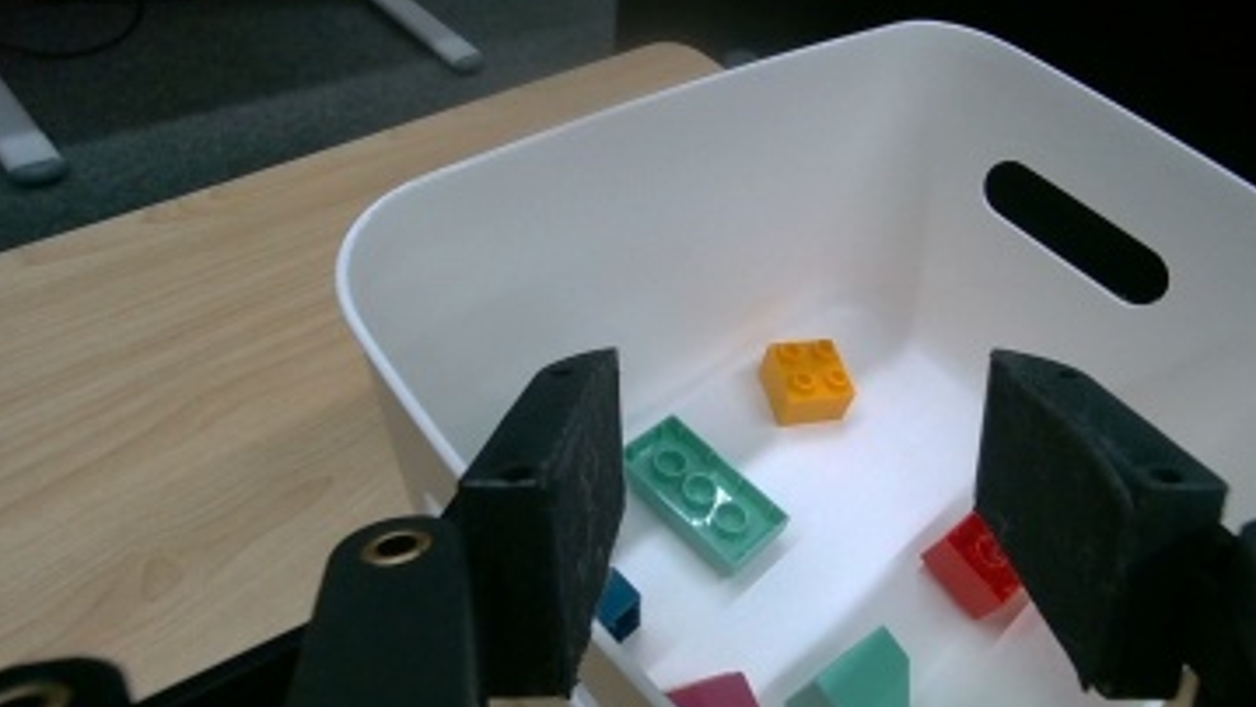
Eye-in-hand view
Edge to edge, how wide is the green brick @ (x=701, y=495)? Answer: Around 3.4 cm.
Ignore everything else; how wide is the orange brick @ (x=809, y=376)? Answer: Around 3.9 cm.
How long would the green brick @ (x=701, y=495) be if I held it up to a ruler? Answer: Around 6.4 cm.
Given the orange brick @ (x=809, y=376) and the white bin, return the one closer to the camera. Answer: The white bin.
